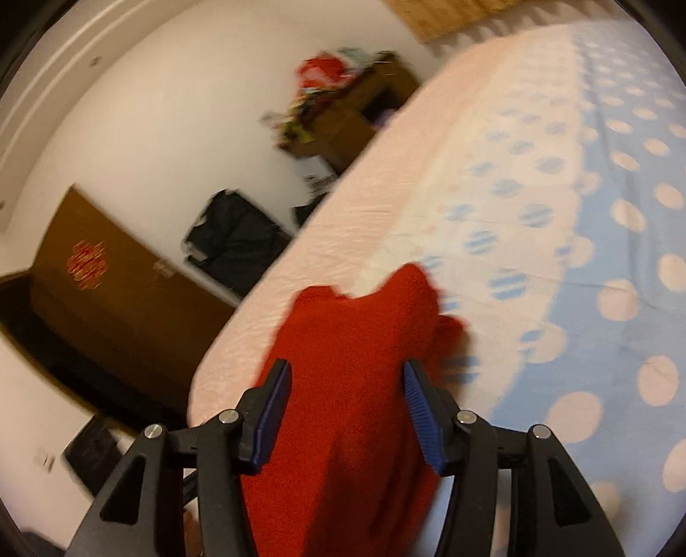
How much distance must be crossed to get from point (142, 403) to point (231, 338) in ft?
6.112

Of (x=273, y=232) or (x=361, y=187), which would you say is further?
(x=273, y=232)

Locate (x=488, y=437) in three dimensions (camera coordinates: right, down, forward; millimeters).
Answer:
(43, 46, 60)

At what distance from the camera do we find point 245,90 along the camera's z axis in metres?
1.658

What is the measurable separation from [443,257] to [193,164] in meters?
1.990

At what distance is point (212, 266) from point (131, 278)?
62.0 cm

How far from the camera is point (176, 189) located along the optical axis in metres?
1.582

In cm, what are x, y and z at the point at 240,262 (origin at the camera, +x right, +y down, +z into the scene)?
(-70.4, -11.6, 175.1)

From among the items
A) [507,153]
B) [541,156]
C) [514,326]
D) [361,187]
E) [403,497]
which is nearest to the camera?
[403,497]

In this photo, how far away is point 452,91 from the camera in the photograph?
477 millimetres

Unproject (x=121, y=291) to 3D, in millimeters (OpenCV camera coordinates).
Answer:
(-1531, 57, 1373)

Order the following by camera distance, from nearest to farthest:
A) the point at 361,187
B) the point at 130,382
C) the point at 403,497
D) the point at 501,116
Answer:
the point at 403,497 → the point at 501,116 → the point at 361,187 → the point at 130,382

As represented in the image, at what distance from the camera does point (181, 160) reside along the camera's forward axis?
1.558m

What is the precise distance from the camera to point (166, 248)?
1619 mm

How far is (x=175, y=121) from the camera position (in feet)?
4.813

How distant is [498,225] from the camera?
19.9cm

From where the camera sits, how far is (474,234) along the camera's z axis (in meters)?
0.215

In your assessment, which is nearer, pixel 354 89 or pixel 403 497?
pixel 403 497

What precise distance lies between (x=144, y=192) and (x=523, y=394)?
2158 millimetres

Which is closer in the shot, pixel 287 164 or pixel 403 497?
pixel 403 497

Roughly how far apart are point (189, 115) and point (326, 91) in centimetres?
104.9

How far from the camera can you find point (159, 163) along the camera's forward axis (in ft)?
4.852

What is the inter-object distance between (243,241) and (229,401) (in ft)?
5.060
